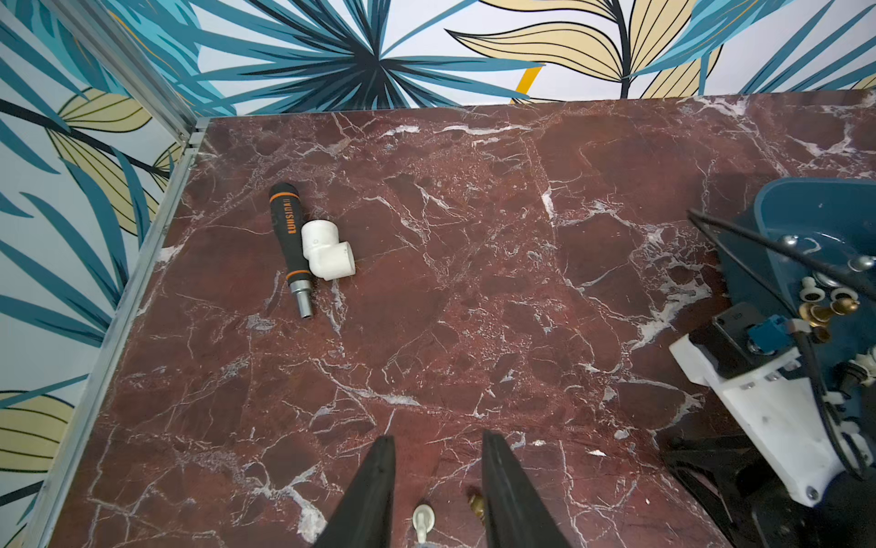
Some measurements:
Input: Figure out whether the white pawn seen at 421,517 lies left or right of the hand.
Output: left
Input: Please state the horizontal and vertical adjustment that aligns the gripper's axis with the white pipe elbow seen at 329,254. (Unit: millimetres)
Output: left 111 millimetres and down 40 millimetres
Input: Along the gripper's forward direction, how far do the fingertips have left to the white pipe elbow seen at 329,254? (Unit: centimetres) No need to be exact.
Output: around 23 centimetres
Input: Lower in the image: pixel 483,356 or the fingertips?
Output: the fingertips
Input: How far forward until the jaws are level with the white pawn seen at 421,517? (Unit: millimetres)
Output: around 71 millimetres
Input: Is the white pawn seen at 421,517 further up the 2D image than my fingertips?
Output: no
